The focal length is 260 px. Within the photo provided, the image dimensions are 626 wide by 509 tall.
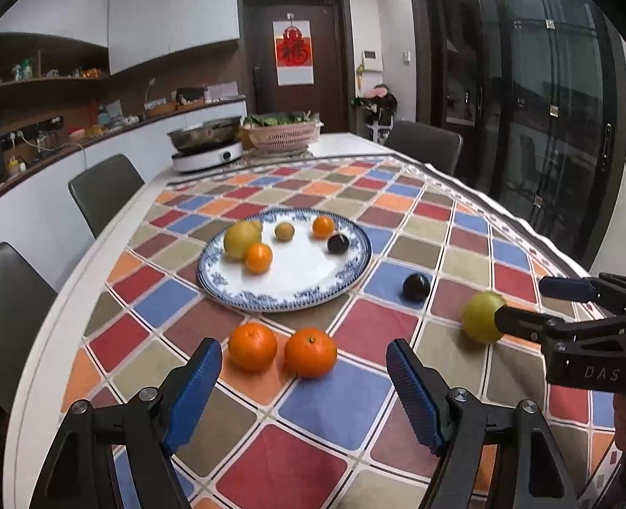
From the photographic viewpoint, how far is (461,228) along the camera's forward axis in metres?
0.389

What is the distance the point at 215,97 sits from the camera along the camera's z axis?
1.751 metres

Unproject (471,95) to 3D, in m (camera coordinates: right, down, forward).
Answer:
(1.680, -1.709, 2.041)

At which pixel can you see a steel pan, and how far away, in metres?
[206, 135], 0.697 metres

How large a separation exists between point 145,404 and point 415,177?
674 millimetres

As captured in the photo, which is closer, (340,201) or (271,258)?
(271,258)

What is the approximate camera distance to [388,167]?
26.71 inches

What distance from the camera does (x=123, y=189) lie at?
2.499 feet

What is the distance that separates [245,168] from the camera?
71.9cm

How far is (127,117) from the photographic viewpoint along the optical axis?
1.579 m

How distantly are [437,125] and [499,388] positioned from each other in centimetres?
209.8

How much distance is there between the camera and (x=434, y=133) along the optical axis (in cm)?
75.4

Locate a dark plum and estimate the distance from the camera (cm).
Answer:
(416, 286), 25.1 cm

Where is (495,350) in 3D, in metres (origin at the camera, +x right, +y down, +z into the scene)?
(0.176, 0.088, 0.197)

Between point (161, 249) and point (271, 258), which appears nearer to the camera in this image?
point (271, 258)

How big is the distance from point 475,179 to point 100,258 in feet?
6.359

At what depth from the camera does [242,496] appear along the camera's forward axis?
11.3 cm

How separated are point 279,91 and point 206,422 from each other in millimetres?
2497

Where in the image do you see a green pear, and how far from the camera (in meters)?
(480,316), 0.191 meters

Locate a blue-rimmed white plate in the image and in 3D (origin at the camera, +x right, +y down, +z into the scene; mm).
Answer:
[298,281], at (-16, 30, 291)

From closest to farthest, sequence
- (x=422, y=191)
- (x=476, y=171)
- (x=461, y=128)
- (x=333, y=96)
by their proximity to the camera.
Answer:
(x=422, y=191) < (x=476, y=171) < (x=461, y=128) < (x=333, y=96)
